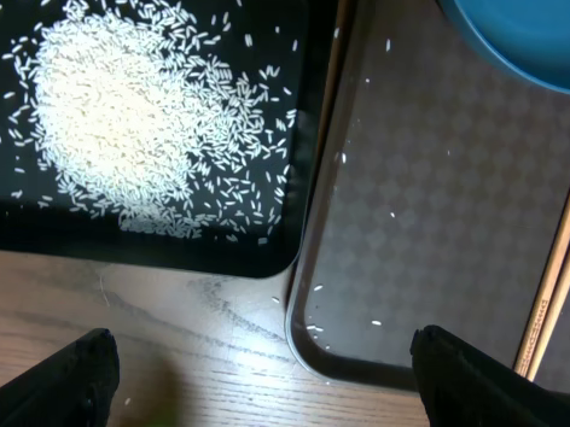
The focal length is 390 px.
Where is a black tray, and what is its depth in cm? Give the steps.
Pixel: (457, 141)
Edges: (319, 173), (556, 228)
Apparent size = √((556 − 319)² + (228 − 173)²) = 243 px
Real size ≈ 17.4 cm
Distance = focal length × real size ÷ apparent size = 390 × 17.4 ÷ 243 = 27.9 cm
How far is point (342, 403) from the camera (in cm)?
30.0
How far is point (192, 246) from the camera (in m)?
0.264
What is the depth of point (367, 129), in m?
0.256
